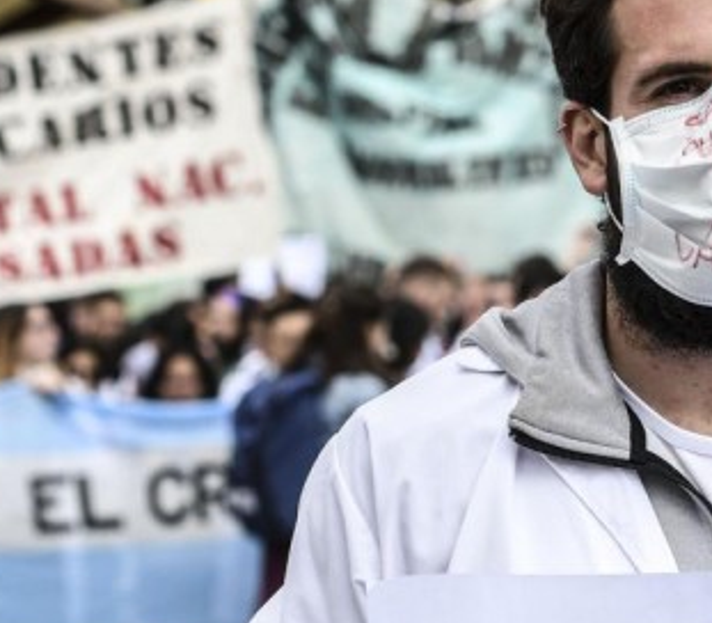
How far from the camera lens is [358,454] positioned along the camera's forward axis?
2625mm

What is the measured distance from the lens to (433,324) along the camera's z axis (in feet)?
35.5

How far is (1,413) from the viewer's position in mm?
10287

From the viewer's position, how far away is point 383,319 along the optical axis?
9.97 metres

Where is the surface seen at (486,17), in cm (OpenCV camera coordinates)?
(56, -126, 1235)

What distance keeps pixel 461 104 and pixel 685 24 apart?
958 cm

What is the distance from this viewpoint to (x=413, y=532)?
8.46 feet

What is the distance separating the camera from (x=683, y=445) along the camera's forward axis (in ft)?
8.43

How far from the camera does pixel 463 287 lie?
12474 millimetres

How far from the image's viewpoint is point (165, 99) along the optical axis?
442 inches

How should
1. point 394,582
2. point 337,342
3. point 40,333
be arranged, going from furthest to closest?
point 40,333 → point 337,342 → point 394,582

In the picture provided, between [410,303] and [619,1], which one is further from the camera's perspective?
[410,303]

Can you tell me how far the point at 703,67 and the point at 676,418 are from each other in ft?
1.04

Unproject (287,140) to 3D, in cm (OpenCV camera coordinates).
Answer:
(-29, -71, 1206)

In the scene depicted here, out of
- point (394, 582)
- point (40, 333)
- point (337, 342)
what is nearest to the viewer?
point (394, 582)

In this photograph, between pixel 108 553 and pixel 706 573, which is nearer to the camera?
pixel 706 573

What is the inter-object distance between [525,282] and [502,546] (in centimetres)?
737

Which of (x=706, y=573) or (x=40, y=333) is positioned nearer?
(x=706, y=573)

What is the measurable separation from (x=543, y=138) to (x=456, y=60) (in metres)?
0.54

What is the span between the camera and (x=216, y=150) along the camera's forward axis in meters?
11.1

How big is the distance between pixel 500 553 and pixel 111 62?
8.82m

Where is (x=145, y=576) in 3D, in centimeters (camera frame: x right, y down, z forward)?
(-76, 96, 1040)

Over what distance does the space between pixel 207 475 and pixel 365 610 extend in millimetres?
8017
